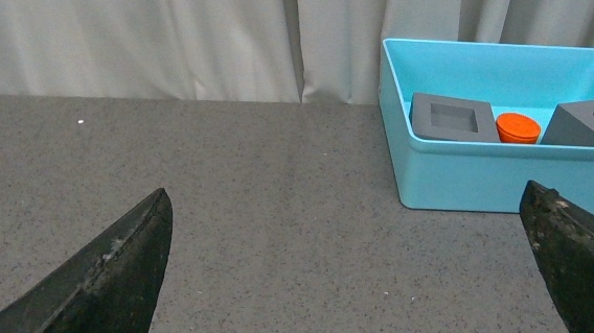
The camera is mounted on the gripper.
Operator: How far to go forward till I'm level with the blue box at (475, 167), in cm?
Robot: The gripper's remaining advance to be level with the blue box at (475, 167) is 25.6 centimetres.
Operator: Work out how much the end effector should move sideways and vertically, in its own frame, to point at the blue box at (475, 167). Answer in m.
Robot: The in-plane displacement from the gripper axis to the blue box at (475, 167) amounts to 0.162 metres to the right and 0.178 metres down.
